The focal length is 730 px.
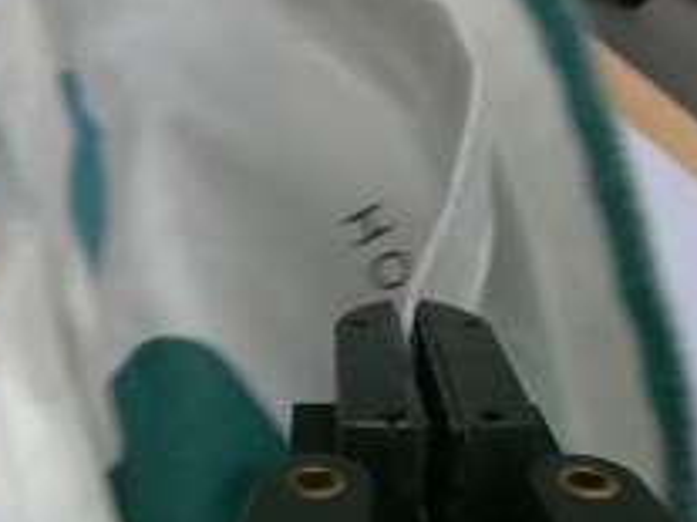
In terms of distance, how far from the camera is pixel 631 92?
50.1cm

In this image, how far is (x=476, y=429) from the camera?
0.074m

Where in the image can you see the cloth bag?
[186, 166]

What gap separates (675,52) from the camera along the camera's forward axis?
1787 millimetres

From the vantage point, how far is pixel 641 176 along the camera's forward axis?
0.418 metres

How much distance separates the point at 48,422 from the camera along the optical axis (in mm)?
211

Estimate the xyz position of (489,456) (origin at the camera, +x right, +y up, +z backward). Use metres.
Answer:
(0.015, -0.020, -0.074)

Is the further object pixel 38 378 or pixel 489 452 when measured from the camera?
pixel 38 378

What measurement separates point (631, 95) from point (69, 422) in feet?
1.397

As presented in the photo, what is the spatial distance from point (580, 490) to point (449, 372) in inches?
0.89

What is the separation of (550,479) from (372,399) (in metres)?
0.021

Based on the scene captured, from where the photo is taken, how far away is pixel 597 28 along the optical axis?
171.7 cm

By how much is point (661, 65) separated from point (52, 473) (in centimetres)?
180.3

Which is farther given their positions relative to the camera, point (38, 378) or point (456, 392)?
point (38, 378)

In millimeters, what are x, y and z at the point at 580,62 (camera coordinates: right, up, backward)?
(40, 34, -130)

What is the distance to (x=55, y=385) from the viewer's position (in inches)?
8.44

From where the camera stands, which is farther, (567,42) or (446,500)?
(567,42)

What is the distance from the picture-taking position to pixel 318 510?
0.064 metres
